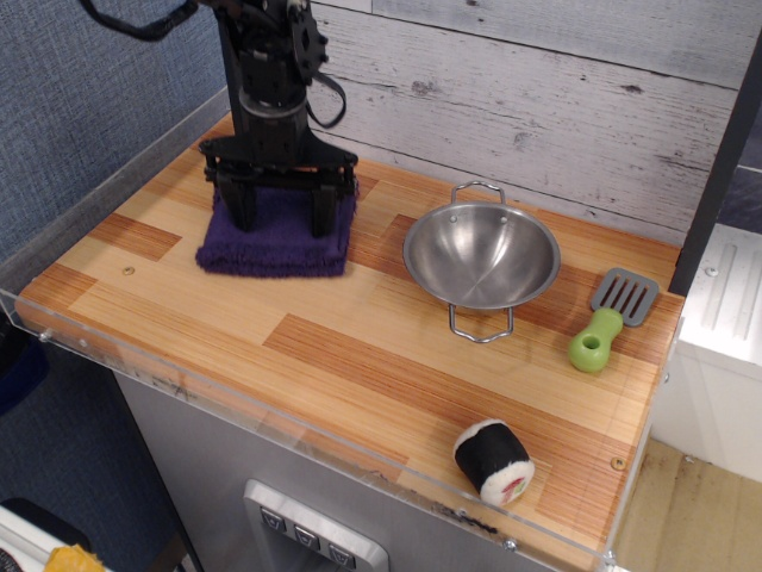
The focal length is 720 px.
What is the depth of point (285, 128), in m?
0.438
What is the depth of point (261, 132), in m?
0.442
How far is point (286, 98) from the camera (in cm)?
41.9
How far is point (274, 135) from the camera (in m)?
0.443
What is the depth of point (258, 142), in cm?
44.8
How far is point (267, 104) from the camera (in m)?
0.425
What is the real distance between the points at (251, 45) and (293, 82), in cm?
3.2
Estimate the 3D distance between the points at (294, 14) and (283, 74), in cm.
3.9
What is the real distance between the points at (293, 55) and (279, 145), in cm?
6.0
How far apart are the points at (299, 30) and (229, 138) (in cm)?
11.0
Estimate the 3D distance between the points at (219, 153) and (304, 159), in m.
0.054
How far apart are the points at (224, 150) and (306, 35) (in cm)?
10.0
